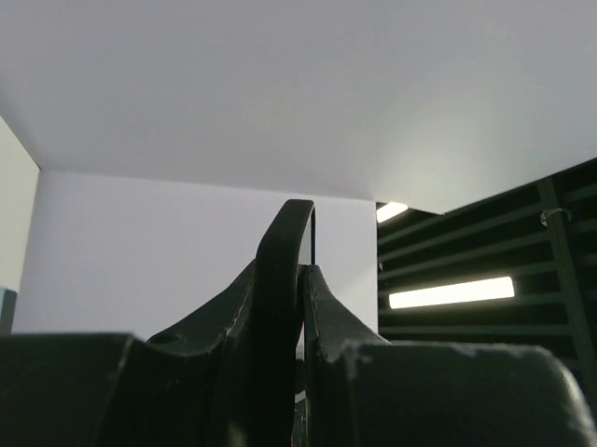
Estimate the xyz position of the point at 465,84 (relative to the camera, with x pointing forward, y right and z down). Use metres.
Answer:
(0.604, 0.281, -0.238)

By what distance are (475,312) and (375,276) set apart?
142.7cm

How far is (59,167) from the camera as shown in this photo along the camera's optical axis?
34.88 inches

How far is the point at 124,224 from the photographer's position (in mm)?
916

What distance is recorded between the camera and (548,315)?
70.43 inches

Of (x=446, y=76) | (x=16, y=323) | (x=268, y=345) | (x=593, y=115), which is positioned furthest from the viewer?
(x=16, y=323)

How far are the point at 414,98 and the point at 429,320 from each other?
228.8 centimetres

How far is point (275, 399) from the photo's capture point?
95mm

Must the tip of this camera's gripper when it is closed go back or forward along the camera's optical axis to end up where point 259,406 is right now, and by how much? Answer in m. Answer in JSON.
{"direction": "back", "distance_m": 0.055}

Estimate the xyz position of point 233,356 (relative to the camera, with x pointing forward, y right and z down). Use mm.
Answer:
(69, -12, 24)

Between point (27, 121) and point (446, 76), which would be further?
point (27, 121)

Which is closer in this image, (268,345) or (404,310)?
(268,345)

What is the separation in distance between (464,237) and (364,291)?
4.855ft

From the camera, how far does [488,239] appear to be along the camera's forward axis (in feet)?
7.06

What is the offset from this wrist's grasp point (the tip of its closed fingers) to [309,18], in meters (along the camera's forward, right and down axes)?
(0.327, 0.022, -0.292)

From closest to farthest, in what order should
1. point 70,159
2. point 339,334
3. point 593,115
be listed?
point 339,334 → point 593,115 → point 70,159

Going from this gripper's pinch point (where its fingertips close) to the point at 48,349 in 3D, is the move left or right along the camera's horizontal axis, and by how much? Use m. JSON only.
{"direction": "left", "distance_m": 0.018}

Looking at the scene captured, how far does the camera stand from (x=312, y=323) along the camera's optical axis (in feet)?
0.28

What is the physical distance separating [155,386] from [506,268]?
2.32 m

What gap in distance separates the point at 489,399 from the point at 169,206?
1004mm

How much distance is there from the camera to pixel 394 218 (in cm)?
310.2

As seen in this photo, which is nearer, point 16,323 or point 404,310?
point 16,323

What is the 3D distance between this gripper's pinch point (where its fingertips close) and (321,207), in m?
0.97

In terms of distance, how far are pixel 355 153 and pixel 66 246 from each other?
2.336 feet

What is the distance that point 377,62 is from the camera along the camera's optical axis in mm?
554

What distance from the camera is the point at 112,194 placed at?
0.93 meters

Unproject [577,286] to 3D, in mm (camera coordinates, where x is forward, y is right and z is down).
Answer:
(1593, 1237, 258)
